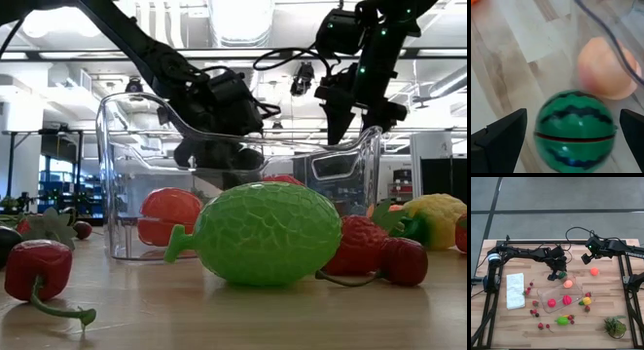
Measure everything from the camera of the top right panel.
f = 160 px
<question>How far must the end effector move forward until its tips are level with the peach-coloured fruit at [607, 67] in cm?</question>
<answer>2.9 cm</answer>
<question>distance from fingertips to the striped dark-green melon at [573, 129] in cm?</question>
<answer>1.6 cm</answer>
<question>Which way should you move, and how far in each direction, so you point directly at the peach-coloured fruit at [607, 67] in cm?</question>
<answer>Right by 2.8 cm, up by 2.8 cm</answer>
